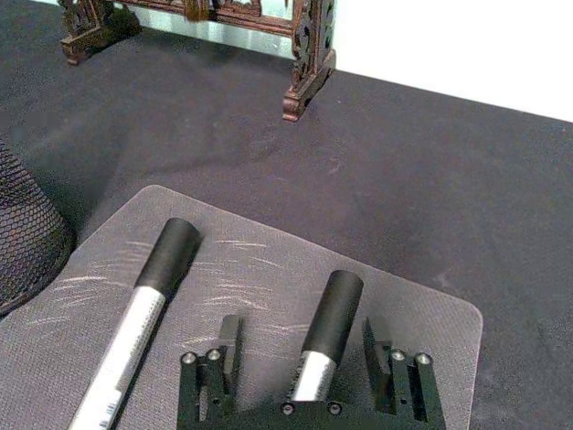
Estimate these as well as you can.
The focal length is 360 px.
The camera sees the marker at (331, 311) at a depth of 171 millimetres.
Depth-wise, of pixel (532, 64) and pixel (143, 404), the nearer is pixel (143, 404).
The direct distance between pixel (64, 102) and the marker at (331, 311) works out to 315 millimetres.
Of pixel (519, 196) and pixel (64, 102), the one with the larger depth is pixel (64, 102).
